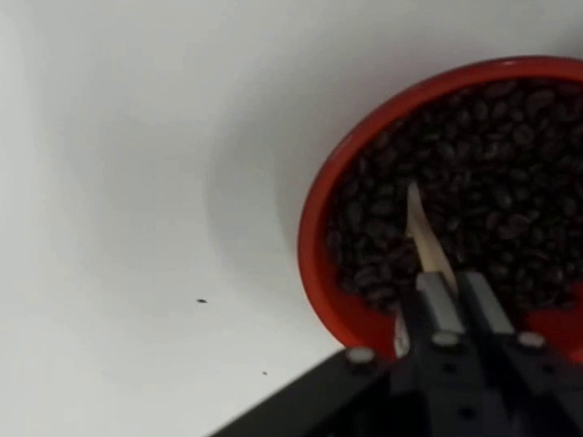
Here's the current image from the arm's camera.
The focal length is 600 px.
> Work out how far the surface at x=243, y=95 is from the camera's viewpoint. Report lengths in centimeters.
27.1 cm
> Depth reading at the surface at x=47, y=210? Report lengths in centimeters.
31.6 cm
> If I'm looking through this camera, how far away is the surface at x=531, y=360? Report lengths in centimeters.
12.0 cm
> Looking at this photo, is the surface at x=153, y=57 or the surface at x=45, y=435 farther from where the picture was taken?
The surface at x=45, y=435
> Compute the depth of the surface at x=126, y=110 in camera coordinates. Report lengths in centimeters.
28.0 cm
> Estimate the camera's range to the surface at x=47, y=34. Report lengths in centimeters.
26.4 cm
